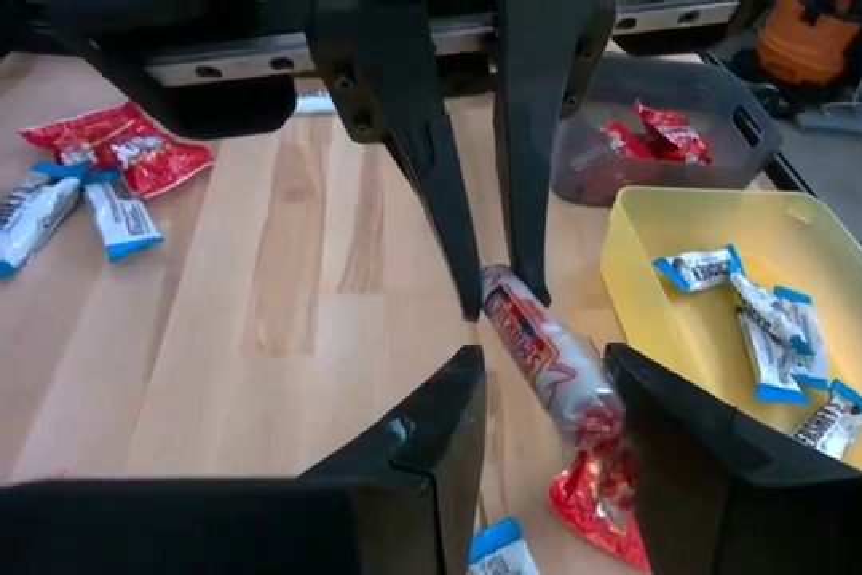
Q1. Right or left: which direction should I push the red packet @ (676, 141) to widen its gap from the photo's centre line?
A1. Right.

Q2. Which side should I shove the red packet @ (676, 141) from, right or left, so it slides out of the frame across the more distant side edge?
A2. Right.

